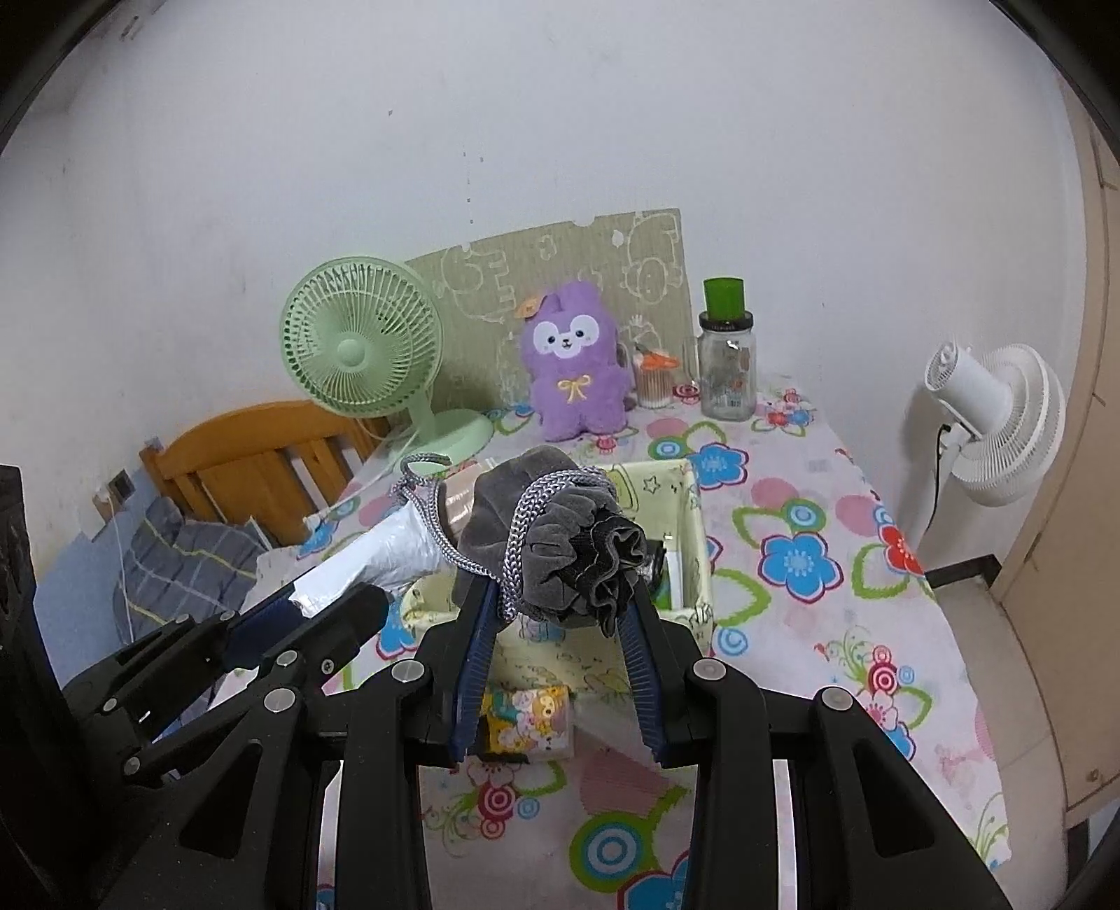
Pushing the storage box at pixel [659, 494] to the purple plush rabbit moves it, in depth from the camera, farther
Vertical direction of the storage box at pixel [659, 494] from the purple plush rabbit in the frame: down
